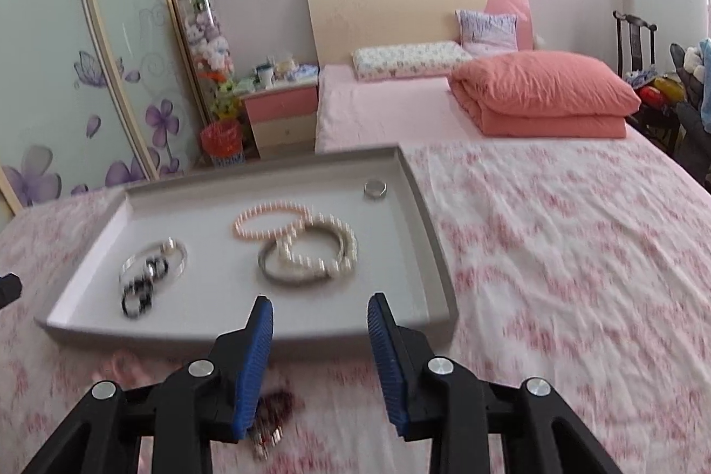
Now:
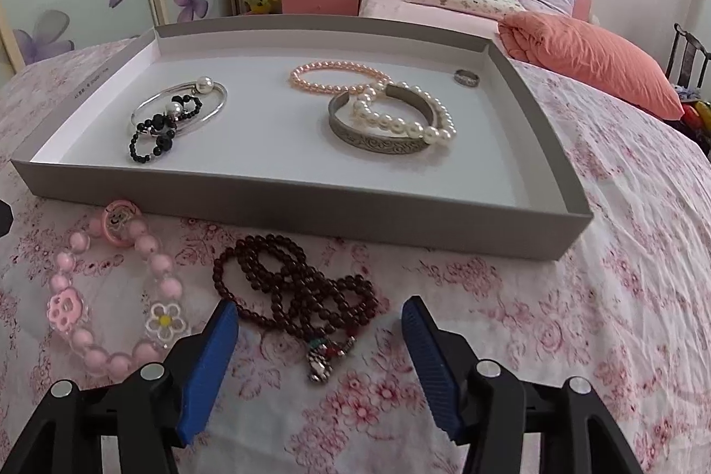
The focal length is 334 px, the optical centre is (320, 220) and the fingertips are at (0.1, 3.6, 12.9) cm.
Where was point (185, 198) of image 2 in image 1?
[166, 347]
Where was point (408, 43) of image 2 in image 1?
[325, 171]
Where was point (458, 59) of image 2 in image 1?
[371, 172]
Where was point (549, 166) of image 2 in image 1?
[437, 270]
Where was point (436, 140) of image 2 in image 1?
[339, 273]
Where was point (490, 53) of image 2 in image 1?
[399, 158]
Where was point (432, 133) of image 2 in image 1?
[333, 269]
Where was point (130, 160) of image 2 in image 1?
[123, 317]
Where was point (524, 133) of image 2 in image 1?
[421, 238]
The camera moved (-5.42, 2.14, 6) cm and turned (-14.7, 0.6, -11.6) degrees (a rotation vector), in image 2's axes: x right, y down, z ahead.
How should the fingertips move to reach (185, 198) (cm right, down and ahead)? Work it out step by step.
Match in image 1: (166, 347)
Lens distortion: too large to triangulate
Depth ≈ 13.7 cm
Right of the camera ≈ -5.9 cm
Down from the camera ≈ -0.9 cm
From the fingertips = (right, down, depth) - fingertips = (-5.9, -0.9, 13.7) - (0.1, 3.6, 12.9) = (-6.0, -4.5, 0.8) cm
Would the fingertips close on that exact spot? no
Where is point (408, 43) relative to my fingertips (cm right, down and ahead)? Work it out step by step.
Match in image 1: (325, 171)
Lens distortion: too large to triangulate
Depth ≈ 25.3 cm
Right of the camera ≈ 7.6 cm
Down from the camera ≈ -15.3 cm
From the fingertips = (right, down, depth) - fingertips = (7.6, -15.3, 25.3) - (0.1, 3.6, 12.9) = (7.5, -18.9, 12.4) cm
Would the fingertips close on that exact spot? no
